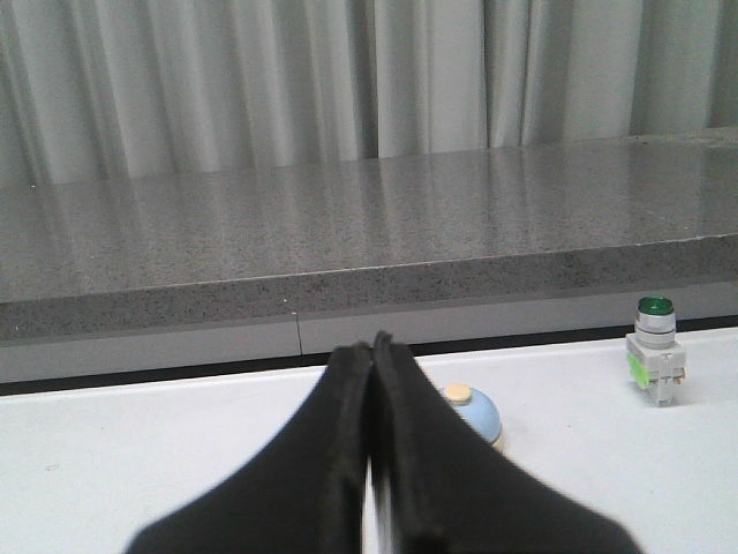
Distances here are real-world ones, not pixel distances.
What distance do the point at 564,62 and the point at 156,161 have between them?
2.714ft

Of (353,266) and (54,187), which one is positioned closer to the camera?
(353,266)

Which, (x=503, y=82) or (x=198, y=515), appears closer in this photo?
(x=198, y=515)

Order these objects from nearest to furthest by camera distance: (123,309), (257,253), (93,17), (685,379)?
(685,379)
(123,309)
(257,253)
(93,17)

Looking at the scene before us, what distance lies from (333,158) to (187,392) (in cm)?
71.1

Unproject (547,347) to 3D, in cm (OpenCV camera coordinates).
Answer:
(16.9, 9.2, 54.3)

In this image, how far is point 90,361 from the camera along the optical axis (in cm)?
54.5

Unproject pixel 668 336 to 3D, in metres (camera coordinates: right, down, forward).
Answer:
(0.222, 0.063, 0.425)

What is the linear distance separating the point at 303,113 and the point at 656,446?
887 millimetres

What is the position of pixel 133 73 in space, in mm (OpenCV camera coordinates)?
(-442, -332, 1063)

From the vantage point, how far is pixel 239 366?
558mm

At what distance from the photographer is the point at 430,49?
1.056 m

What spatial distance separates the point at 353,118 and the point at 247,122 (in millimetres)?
214

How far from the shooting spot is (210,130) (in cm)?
108.8

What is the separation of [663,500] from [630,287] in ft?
0.720

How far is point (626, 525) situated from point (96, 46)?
43.77 inches

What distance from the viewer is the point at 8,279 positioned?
1.879ft

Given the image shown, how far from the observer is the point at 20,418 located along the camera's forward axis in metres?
0.503

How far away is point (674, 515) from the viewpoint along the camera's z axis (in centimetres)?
34.0

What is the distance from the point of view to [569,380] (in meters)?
0.488

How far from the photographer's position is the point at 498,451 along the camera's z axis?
7.7 centimetres

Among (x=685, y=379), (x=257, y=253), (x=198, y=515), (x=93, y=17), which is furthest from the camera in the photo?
(x=93, y=17)

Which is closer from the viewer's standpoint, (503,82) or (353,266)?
(353,266)
